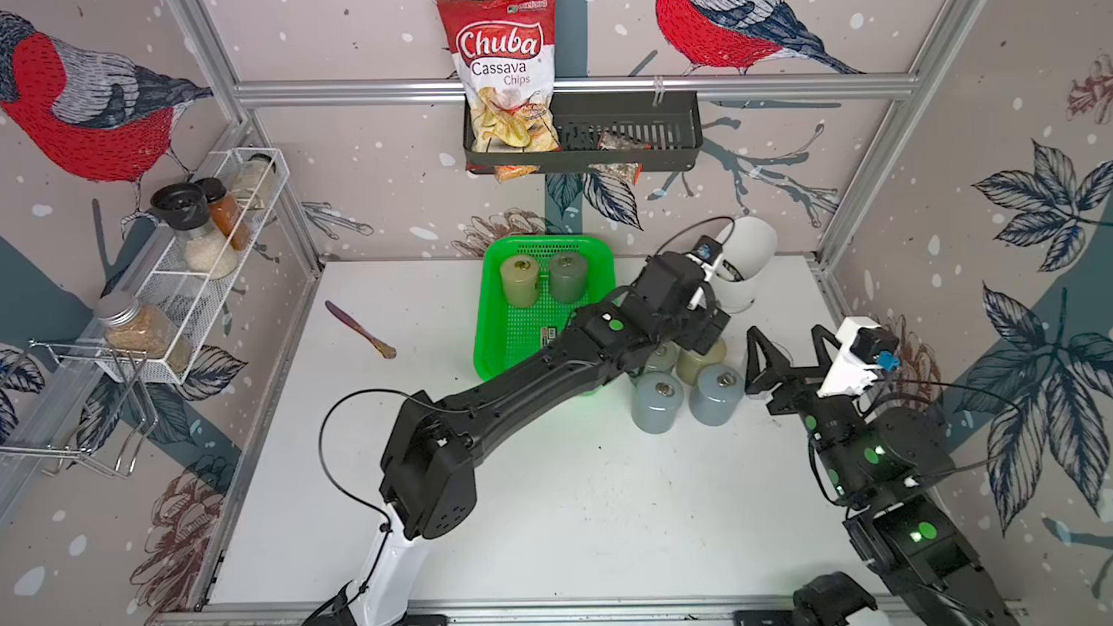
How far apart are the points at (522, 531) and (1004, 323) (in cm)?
79.2
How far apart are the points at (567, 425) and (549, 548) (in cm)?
20.9
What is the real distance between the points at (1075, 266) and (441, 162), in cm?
101.4
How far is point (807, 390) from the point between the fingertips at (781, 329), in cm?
10.9
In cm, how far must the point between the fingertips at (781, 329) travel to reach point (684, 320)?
11.9
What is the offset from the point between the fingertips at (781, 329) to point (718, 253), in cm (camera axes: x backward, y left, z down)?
-2.7, 7.0, -9.7
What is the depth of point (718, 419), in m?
0.967
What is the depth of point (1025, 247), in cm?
75.4
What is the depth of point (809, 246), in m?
1.252
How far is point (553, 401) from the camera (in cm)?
56.0
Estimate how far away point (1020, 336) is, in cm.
77.0
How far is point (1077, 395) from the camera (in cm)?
69.0
